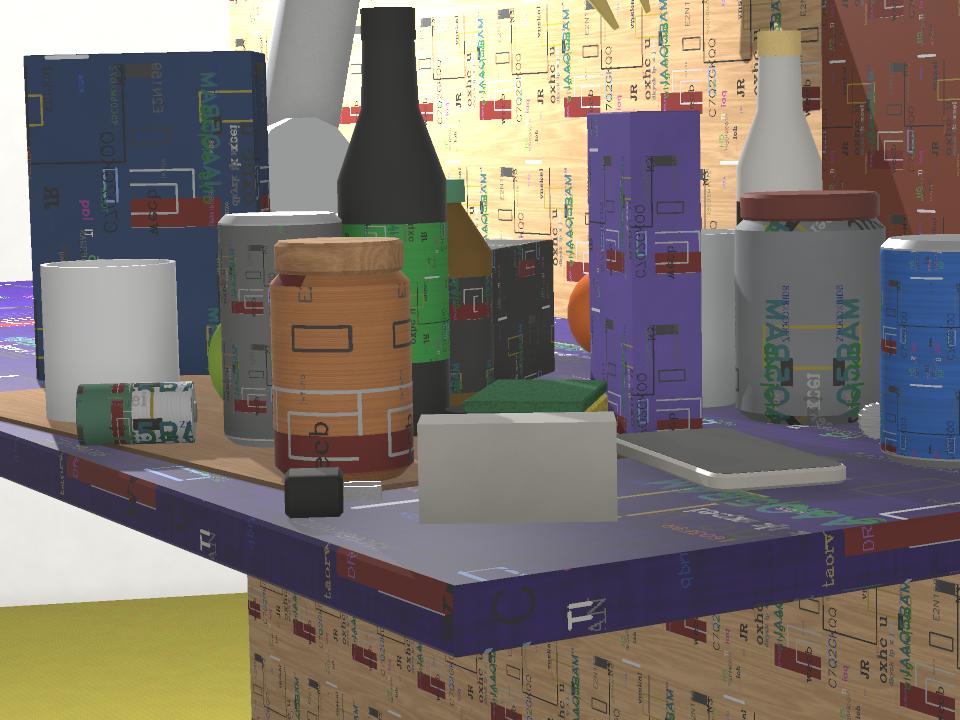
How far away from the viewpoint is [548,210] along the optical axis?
2055mm

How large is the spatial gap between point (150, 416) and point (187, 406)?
2.0cm

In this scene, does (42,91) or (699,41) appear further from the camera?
(699,41)

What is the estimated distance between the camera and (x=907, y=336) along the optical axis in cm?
102.6

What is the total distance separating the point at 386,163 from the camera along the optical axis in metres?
1.134

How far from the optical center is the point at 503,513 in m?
0.903

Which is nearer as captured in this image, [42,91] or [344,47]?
[42,91]

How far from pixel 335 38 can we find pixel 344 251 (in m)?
0.739

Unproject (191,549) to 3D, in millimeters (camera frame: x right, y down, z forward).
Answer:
(-134, 88, 987)

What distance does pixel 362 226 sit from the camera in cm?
113.8

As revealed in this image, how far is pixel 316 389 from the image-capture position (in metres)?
0.986

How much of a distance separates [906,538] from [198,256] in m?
0.692

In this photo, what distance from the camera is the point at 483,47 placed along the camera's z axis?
2.136m

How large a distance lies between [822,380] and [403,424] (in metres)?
0.282

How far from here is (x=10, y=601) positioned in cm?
455.4

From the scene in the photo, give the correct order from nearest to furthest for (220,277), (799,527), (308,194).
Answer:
(799,527), (220,277), (308,194)

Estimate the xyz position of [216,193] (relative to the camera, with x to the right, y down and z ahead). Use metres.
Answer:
(-0.180, -0.114, 1.451)
